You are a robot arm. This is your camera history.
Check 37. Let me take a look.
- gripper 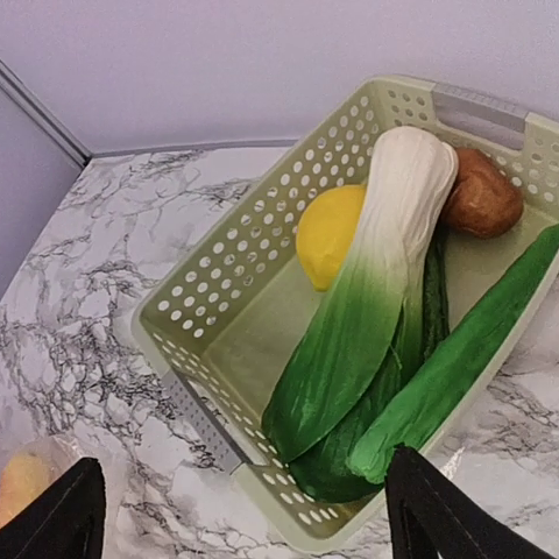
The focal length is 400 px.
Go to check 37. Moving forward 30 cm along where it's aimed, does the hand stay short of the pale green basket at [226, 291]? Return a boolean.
False
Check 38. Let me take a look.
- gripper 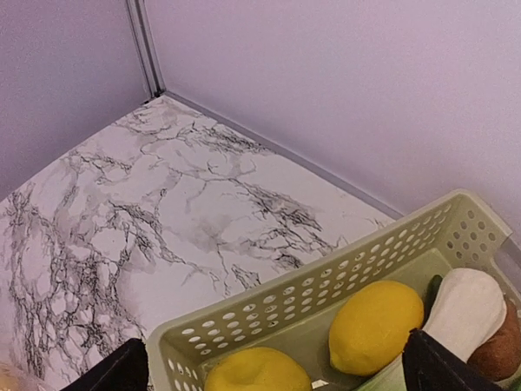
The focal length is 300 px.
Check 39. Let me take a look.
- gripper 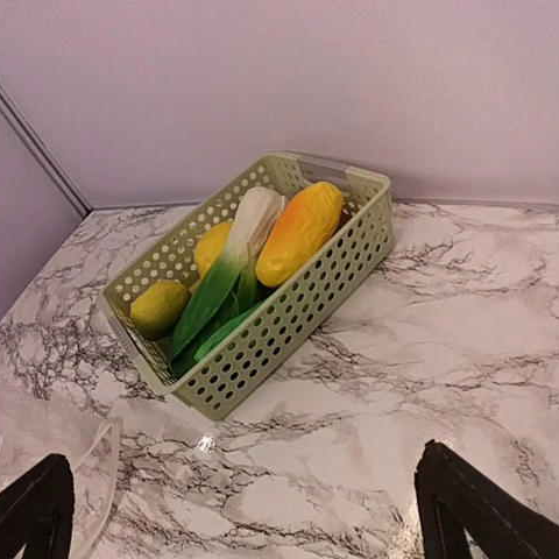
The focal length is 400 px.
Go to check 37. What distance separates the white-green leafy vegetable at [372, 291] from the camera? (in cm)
Looking through the camera, the white-green leafy vegetable at [372, 291] is about 21.8 cm away.
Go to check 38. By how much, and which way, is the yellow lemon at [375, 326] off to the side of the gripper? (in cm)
The lateral shift required before the jaws line up with the yellow lemon at [375, 326] is 7.2 cm right.
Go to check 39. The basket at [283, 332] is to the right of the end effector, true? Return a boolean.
True
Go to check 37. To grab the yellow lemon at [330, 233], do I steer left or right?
With respect to the fingers, the yellow lemon at [330, 233] is located on the right.
